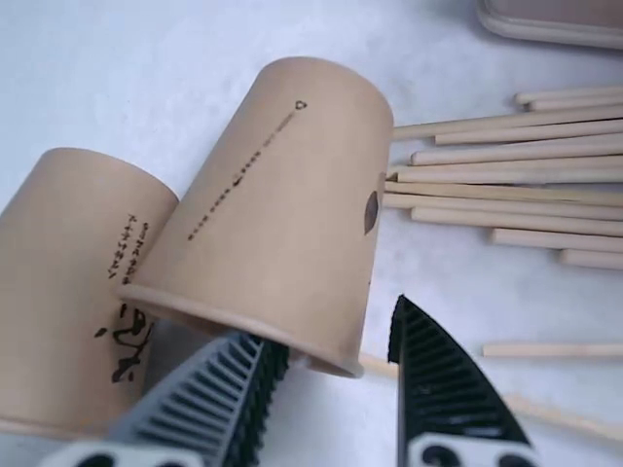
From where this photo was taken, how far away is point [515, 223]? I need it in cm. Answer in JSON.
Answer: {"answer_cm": 14.8}
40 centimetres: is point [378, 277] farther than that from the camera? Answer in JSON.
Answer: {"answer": false}
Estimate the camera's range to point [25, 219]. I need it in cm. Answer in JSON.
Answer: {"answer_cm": 12.2}
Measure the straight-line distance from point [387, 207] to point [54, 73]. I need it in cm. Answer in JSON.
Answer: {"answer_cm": 15.9}
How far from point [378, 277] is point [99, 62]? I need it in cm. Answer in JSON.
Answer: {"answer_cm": 15.2}
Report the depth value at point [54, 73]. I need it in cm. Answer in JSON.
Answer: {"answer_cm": 19.8}
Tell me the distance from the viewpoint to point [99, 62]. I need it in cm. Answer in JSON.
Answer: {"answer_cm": 19.6}
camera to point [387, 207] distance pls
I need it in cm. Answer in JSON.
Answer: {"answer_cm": 16.1}
